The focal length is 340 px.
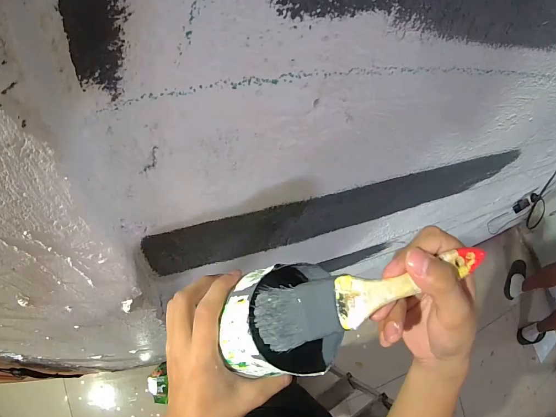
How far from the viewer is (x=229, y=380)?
0.244 metres

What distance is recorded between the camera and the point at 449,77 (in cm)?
24.5

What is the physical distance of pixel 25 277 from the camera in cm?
20.4

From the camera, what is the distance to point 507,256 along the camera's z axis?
2032 mm

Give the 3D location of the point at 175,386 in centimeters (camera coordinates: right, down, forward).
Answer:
(-8.2, 14.9, 24.5)

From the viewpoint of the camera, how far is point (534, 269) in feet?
6.197

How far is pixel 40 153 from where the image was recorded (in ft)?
0.392

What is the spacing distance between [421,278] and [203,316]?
156 millimetres

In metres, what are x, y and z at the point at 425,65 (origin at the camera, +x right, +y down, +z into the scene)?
(0.115, -0.108, 0.227)

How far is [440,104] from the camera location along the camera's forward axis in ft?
0.910

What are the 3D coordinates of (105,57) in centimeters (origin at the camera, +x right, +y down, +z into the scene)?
(-8.3, -7.5, 13.9)

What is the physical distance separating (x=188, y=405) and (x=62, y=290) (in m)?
0.149

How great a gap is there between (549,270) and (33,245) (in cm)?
285.8

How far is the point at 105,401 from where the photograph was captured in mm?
1128

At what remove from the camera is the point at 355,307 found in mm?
212
